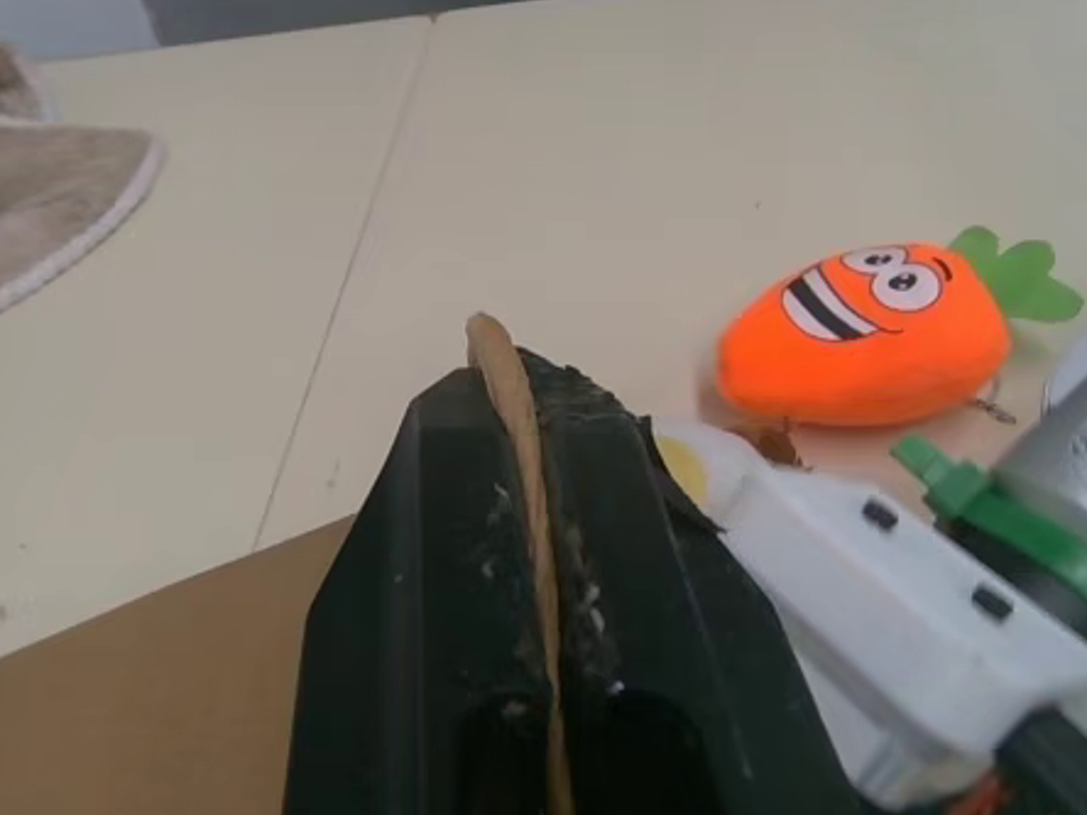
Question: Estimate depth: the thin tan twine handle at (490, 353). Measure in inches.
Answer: About 3.5 in.

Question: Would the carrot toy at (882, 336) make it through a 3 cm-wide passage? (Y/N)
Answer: N.

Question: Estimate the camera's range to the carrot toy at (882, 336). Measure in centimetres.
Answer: About 29.9 cm.

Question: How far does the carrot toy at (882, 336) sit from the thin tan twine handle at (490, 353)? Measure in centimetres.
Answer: About 24.9 cm.

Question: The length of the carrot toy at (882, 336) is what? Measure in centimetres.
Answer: About 12.0 cm.

